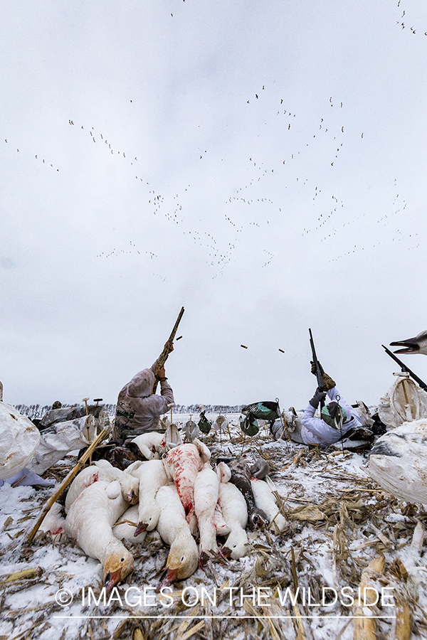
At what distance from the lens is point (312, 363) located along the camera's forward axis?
8.34 meters

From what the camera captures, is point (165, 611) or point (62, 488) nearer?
point (165, 611)

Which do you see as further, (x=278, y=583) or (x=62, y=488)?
(x=62, y=488)

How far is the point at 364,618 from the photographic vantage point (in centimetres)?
153

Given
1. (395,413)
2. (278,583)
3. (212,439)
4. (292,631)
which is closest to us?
(292,631)

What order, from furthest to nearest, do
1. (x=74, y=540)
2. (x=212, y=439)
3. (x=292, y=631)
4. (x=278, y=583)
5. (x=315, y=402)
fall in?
(x=212, y=439), (x=315, y=402), (x=74, y=540), (x=278, y=583), (x=292, y=631)

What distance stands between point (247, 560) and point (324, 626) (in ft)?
2.62

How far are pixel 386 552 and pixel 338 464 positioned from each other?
295cm

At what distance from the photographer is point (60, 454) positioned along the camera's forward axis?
13.0 feet

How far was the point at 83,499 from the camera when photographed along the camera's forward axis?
263 centimetres

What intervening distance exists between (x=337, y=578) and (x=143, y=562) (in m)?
1.47

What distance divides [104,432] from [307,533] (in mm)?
2267

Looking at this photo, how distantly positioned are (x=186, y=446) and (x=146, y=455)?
30.7 inches

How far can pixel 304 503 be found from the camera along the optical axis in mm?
3191

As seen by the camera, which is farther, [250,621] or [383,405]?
[383,405]

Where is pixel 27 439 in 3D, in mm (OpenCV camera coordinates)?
(-1684, 1085, 2521)

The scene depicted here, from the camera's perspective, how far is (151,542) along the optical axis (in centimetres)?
247

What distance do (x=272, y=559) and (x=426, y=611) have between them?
38.7 inches

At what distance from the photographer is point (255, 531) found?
8.77ft

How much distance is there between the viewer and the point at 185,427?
6891mm

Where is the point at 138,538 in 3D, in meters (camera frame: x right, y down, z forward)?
(-0.67, 1.96, 2.49)

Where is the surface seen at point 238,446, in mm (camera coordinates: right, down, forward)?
(622, 3201, 7062)

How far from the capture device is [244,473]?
343cm
